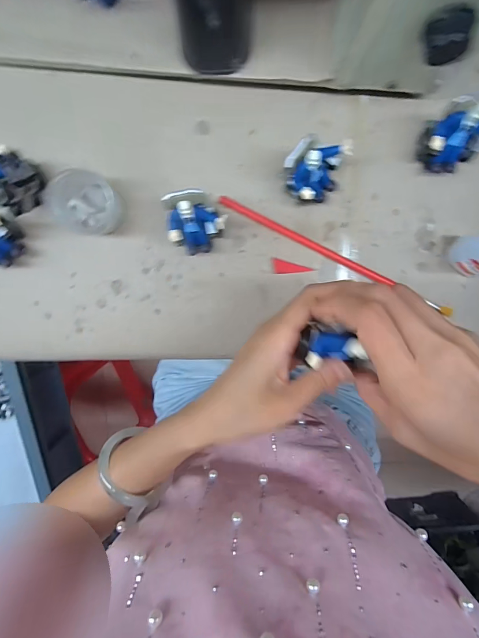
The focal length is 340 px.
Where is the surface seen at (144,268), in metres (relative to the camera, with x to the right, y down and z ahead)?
(-0.097, -0.052, 0.350)

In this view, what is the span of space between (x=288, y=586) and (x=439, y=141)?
360mm

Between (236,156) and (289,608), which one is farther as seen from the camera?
(236,156)

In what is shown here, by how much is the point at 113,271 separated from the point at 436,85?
34.1 centimetres

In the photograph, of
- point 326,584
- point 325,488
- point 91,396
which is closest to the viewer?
point 326,584

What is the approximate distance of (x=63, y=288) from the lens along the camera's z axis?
1.165 feet

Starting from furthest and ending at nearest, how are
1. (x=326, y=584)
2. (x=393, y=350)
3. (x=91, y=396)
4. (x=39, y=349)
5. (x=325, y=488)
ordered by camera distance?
1. (x=91, y=396)
2. (x=39, y=349)
3. (x=325, y=488)
4. (x=326, y=584)
5. (x=393, y=350)

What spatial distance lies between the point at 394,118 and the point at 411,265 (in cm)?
14.4

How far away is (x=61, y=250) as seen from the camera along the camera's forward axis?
1.143 ft

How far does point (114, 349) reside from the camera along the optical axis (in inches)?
14.02

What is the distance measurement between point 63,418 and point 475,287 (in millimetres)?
640

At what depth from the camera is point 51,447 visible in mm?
535

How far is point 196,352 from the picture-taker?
35.9 centimetres

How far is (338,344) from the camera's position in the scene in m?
0.210

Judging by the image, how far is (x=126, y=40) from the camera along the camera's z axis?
0.310 metres

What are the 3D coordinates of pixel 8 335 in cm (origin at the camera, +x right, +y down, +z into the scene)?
(-24.1, 1.8, 35.8)

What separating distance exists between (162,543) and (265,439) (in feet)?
0.493

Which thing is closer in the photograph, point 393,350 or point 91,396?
point 393,350

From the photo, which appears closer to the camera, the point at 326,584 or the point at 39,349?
the point at 326,584

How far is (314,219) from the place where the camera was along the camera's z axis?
0.340m

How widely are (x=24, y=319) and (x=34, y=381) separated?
0.215 meters

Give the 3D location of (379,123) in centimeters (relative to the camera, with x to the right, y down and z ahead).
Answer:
(13.7, -19.1, 33.5)

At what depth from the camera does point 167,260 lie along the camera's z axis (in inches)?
13.69
